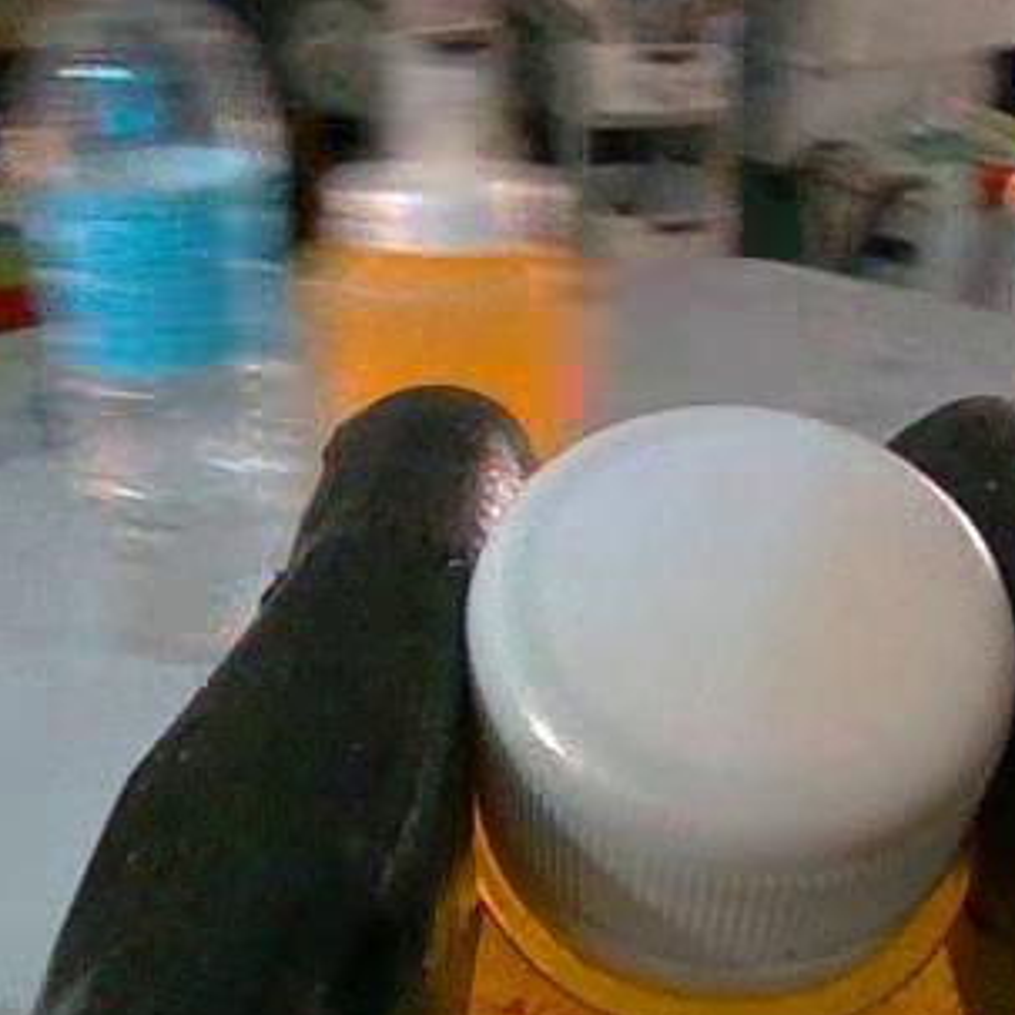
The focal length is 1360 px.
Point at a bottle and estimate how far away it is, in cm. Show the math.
Location: (139, 132)
Endpoints: (41, 300), (282, 254)
Span in the image = √((282 − 41)² + (300 − 254)²) = 245 px
Real span ≈ 6.6 cm
Depth = focal length × real span ÷ span in the image = 1360 × 6.6 ÷ 245 = 36.6 cm
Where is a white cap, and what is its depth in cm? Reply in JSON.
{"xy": [741, 628], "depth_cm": 6.5}
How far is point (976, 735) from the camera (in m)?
0.06
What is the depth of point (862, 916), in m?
0.06
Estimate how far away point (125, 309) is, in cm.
36.1
